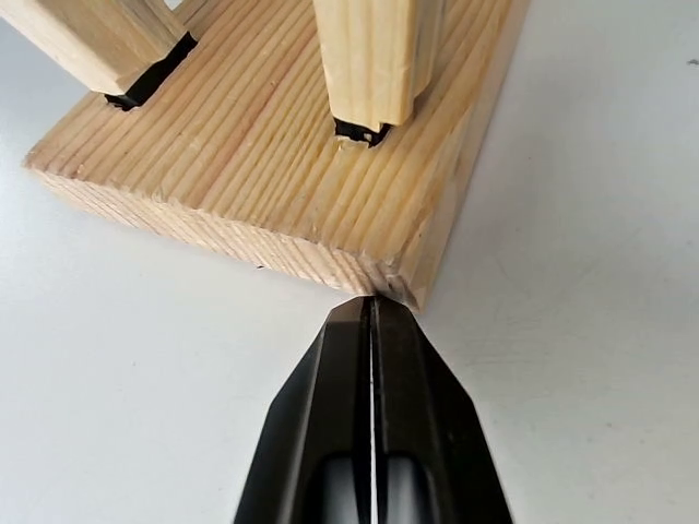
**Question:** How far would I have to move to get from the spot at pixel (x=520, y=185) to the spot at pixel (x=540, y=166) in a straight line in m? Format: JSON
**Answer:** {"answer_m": 0.011}

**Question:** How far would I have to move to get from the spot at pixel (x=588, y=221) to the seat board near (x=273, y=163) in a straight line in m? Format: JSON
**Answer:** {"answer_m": 0.100}

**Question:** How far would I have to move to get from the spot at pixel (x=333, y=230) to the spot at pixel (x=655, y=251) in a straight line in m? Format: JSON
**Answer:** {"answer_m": 0.100}

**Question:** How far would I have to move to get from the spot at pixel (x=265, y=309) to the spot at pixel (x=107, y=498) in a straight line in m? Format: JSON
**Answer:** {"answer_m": 0.070}

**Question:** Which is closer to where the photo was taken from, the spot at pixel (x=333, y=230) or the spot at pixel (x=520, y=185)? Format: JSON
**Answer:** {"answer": "spot at pixel (x=333, y=230)"}

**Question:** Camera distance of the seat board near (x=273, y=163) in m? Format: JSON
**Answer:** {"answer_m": 0.093}

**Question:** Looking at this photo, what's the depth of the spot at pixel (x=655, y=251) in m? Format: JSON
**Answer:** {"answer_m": 0.102}

